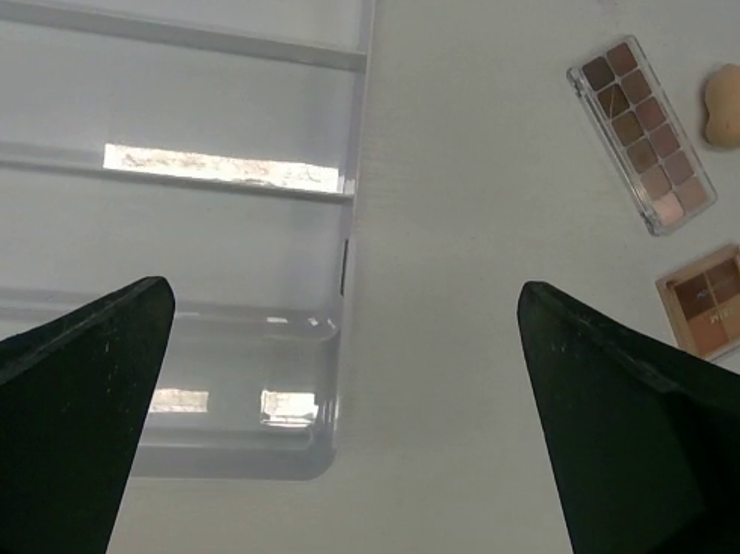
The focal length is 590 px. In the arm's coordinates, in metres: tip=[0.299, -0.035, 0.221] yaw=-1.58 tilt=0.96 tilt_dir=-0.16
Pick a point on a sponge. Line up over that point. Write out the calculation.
Sponge: at (736, 104)
Spot straight below the gripper: (282, 271)
Offset right in the image: about 0.288 m
Offset up in the image: about 0.109 m
Image right, in the arm's axes = (cos(yaw), sin(yaw)) = (cos(-1.58), sin(-1.58)) = (-0.009, -1.000)
Image up, in the arm's axes = (-sin(yaw), cos(yaw)) = (1.000, -0.009)
Move = offset right * image right + offset up * image up = 0.288 * (-0.009, -1.000) + 0.109 * (1.000, -0.009) = (0.106, -0.289) m
New position = tip + move = (0.299, -0.035) + (0.106, -0.289) = (0.405, -0.324) m
Length of the move = sqrt(0.106^2 + (-0.289)^2) = 0.308 m
Already lined up (within 0.02 m)? 0.308 >= 0.02, so no
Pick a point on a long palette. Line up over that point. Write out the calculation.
Long palette: at (642, 135)
Spot straight below the gripper: (282, 271)
Offset right in the image: about 0.237 m
Offset up in the image: about 0.091 m
Image right, in the arm's axes = (cos(yaw), sin(yaw)) = (cos(-1.58), sin(-1.58)) = (-0.009, -1.000)
Image up, in the arm's axes = (-sin(yaw), cos(yaw)) = (1.000, -0.009)
Move = offset right * image right + offset up * image up = 0.237 * (-0.009, -1.000) + 0.091 * (1.000, -0.009) = (0.089, -0.238) m
New position = tip + move = (0.299, -0.035) + (0.089, -0.238) = (0.388, -0.273) m
Length of the move = sqrt(0.089^2 + (-0.238)^2) = 0.254 m
Already lined up (within 0.02 m)? 0.254 >= 0.02, so no
